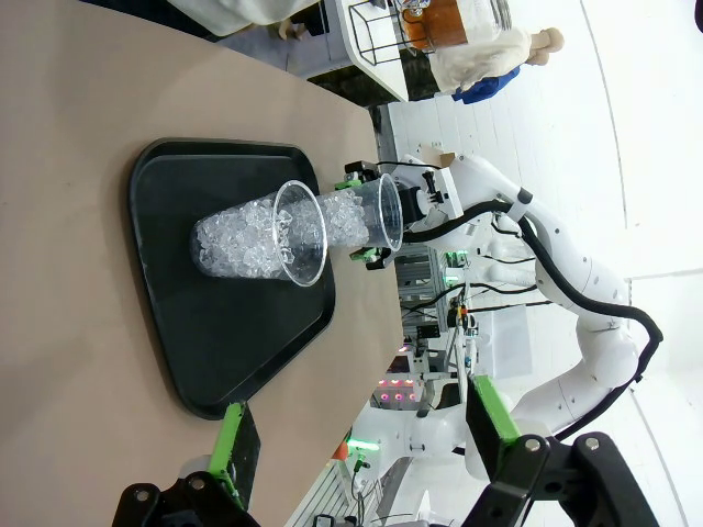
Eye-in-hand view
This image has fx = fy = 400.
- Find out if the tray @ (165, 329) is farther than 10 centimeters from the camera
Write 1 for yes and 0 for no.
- 1
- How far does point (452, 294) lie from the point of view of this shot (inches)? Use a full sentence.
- From where the picture was taken, point (452, 294) is about 105.8 inches away.
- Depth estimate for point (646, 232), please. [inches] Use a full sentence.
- In camera coordinates, point (646, 232) has a depth of 124.4 inches.
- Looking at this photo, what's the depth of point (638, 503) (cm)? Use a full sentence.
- Looking through the camera, point (638, 503) is about 6.5 centimeters away.
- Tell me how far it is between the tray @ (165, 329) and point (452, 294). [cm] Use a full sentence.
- The actual distance between the tray @ (165, 329) and point (452, 294) is close to 251.4 centimeters.
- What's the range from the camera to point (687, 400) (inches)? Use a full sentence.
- From the viewpoint of this photo, point (687, 400) is 102.6 inches away.
